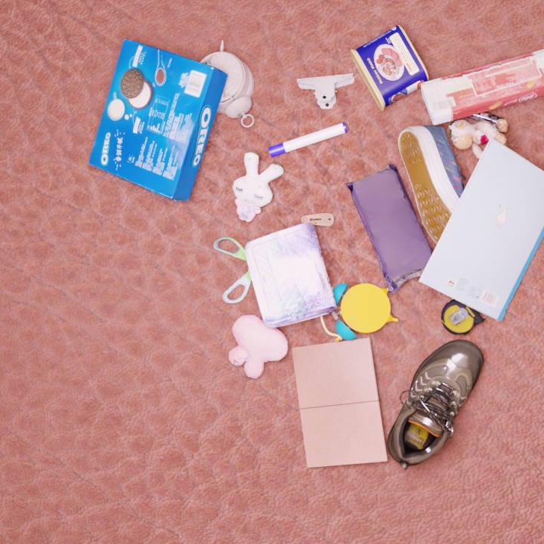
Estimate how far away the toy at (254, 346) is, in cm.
122.0
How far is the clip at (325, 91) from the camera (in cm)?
123.1
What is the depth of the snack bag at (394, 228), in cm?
117.7
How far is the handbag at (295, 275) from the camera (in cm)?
118.7
